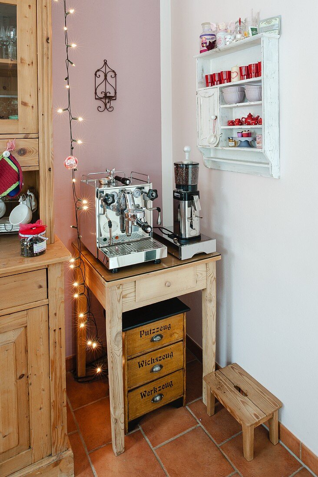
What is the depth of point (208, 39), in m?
1.787
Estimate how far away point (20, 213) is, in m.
1.645
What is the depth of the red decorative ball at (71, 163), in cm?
180.3
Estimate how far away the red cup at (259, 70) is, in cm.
154.8
